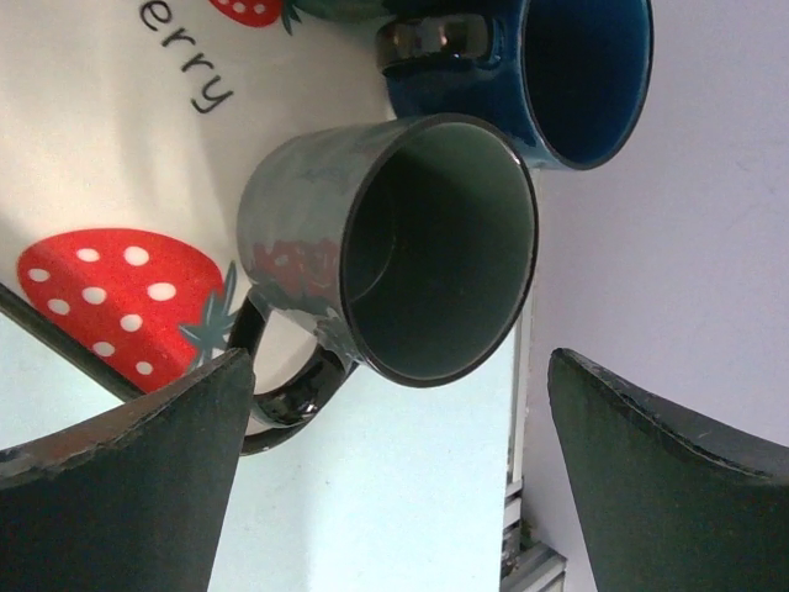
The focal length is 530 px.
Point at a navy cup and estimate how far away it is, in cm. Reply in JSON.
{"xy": [453, 54], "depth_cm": 17.8}
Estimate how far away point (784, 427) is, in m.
0.311
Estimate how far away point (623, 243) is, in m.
0.368
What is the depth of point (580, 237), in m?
0.392
